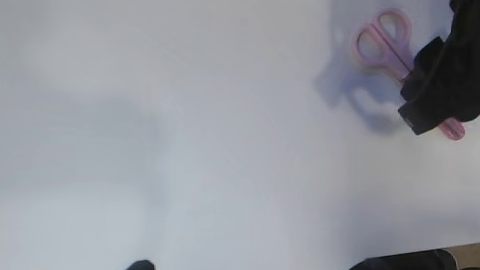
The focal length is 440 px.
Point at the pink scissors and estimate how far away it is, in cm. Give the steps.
Pixel: (394, 59)
Edge pixels: (373, 68), (407, 17)
Size in pixels = sqrt((407 - 373)**2 + (68 - 17)**2) = 61 px
Actual size ~ 5.1 cm
Depth = focal length * actual size / size in pixels = 440 * 5.1 / 61 = 36.8 cm
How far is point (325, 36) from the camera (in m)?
0.357
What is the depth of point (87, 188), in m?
0.339
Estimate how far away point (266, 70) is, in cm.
35.2
